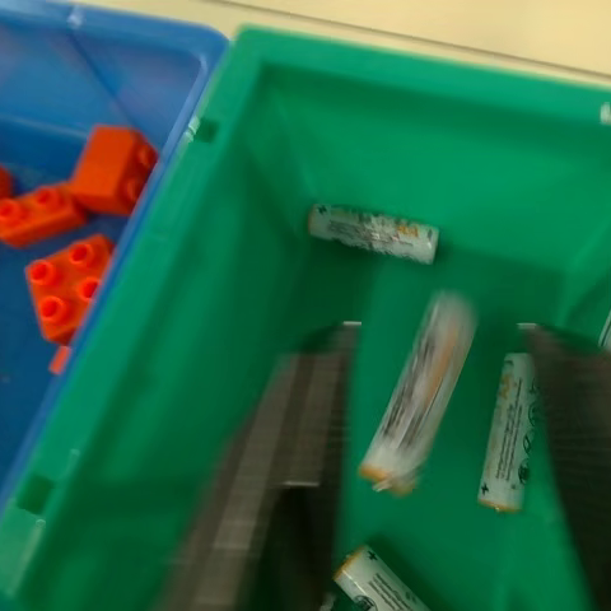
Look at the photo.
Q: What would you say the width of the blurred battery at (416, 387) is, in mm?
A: 18 millimetres.
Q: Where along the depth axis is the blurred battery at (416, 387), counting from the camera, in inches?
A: 6.4 inches.
